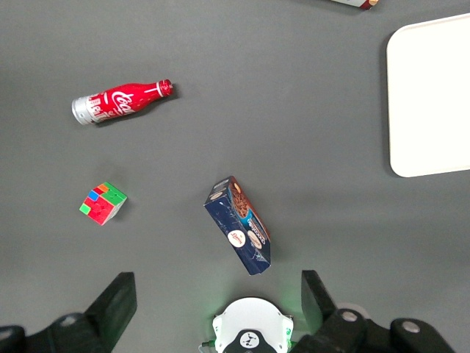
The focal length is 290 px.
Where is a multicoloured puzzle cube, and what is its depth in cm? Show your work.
Position in the image: (105, 200)
Edge pixels: (91, 218), (114, 187)
Size in pixels = √((114 − 91)² + (218 − 187)²) = 39 px
Physical size ≈ 7.5 cm
Distance = focal length × physical size / size in pixels = 290 × 7.5 / 39 = 55.8 cm
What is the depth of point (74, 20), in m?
0.511
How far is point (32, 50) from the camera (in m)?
0.529
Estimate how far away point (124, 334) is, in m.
0.719
